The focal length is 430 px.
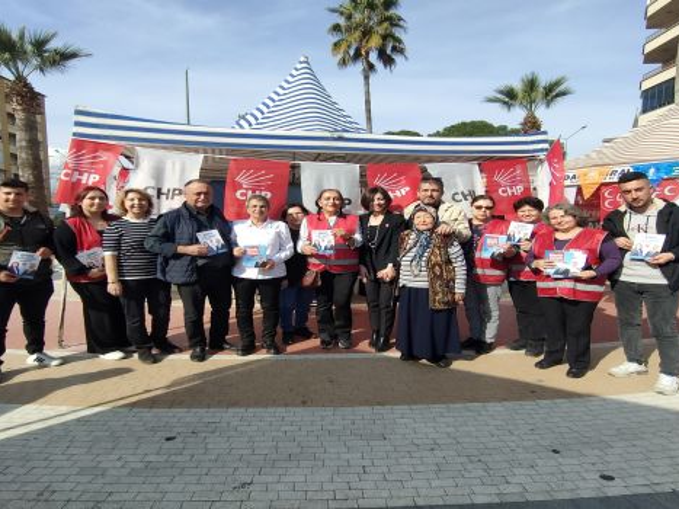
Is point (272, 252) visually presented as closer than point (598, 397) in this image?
No

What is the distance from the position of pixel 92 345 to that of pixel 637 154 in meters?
9.18

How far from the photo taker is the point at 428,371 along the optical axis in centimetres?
445

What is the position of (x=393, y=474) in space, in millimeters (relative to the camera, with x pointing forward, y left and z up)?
(2680, -326, -1351)

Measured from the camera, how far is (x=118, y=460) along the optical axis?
2.78 meters

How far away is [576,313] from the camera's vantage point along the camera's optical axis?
4.29 m

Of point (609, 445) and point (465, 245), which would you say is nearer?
point (609, 445)

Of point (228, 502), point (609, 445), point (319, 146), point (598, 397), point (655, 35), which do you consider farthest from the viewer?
point (655, 35)

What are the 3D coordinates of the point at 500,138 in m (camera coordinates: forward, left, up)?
(8.79, -3.20, 2.30)

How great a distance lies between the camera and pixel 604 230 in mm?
4311

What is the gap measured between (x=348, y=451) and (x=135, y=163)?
5.37 metres

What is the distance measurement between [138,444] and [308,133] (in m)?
6.28

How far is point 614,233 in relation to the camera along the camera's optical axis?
14.0 feet

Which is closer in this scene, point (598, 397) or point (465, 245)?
point (598, 397)

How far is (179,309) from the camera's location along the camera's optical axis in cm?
738

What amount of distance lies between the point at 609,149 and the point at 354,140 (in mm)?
5372

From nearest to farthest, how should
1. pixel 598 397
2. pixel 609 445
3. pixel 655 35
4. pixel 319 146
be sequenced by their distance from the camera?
pixel 609 445, pixel 598 397, pixel 319 146, pixel 655 35

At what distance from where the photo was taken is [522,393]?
13.1 ft

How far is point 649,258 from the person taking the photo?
3904mm

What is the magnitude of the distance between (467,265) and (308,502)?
3.24 m

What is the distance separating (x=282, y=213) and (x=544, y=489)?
4.68 meters

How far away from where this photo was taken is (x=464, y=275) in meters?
4.44

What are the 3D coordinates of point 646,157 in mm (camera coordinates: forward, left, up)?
(7714, -5291, 1672)
